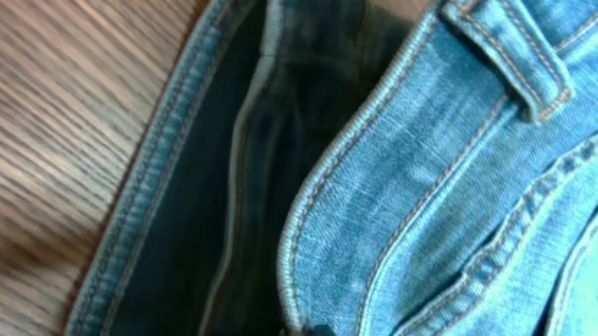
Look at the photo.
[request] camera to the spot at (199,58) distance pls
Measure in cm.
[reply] 13.7 centimeters
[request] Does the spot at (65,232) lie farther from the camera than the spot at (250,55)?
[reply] nope
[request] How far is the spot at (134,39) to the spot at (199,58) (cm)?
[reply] 1.8 centimeters
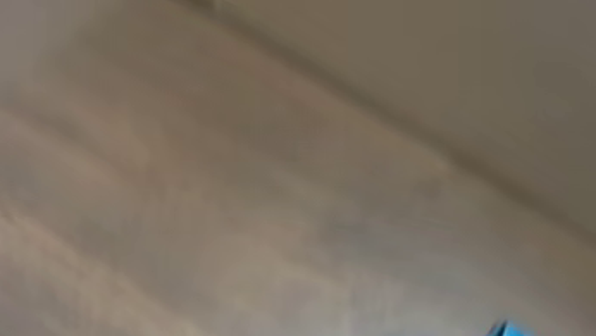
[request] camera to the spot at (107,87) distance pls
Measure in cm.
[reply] 71.5 centimeters
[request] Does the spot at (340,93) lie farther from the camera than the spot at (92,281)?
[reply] yep
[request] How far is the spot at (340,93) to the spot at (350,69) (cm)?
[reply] 4.7 centimeters
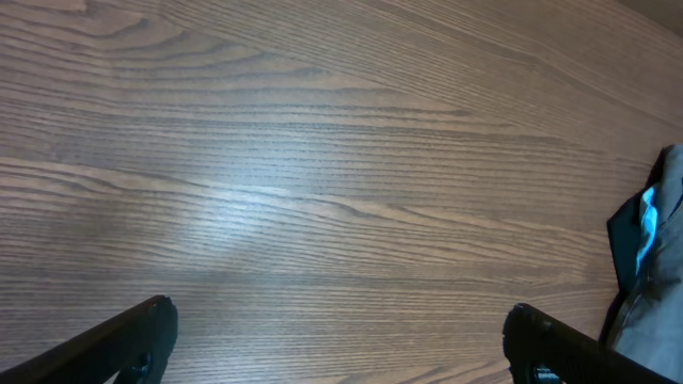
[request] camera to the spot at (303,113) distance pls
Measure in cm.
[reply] 31.8 centimeters
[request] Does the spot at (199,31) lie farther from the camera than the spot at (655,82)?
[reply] nope
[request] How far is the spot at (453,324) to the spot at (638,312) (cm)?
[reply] 29.1 centimeters
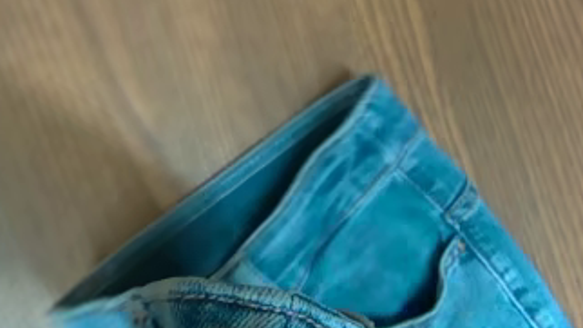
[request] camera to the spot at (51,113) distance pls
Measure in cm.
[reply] 26.8 centimeters
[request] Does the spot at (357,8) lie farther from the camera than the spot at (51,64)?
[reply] yep
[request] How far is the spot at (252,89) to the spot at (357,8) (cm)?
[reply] 7.6 centimeters
